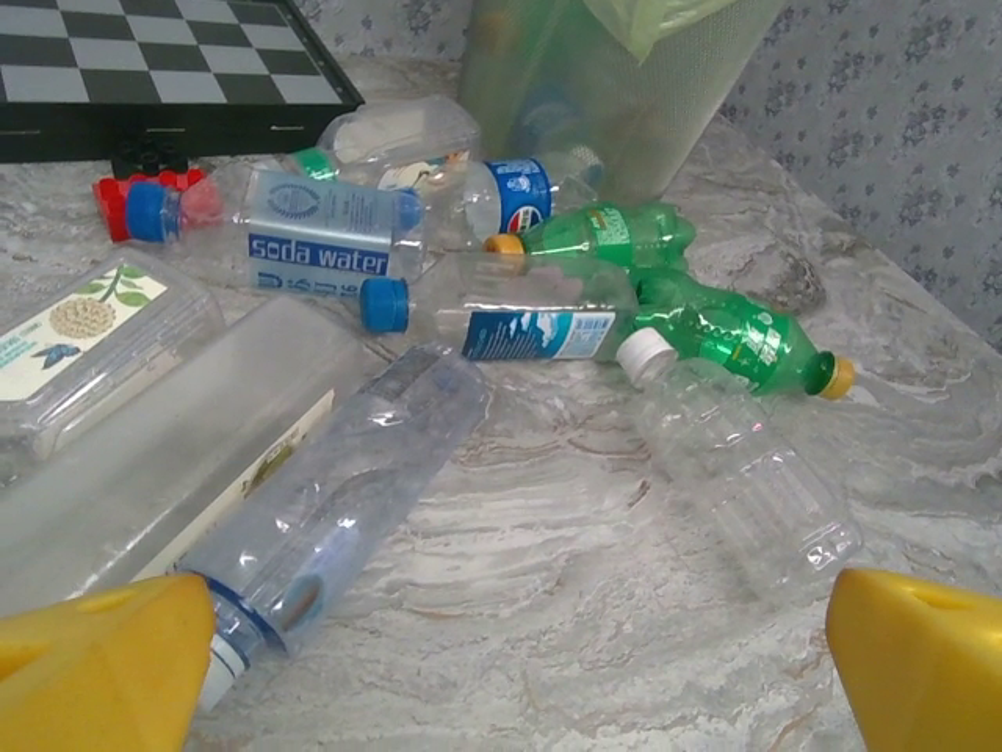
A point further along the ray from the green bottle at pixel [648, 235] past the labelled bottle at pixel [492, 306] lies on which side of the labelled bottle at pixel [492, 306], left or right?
left
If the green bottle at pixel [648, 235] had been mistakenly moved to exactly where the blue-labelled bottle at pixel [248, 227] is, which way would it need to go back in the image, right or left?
right
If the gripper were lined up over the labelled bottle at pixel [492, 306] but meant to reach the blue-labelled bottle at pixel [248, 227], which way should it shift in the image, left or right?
left
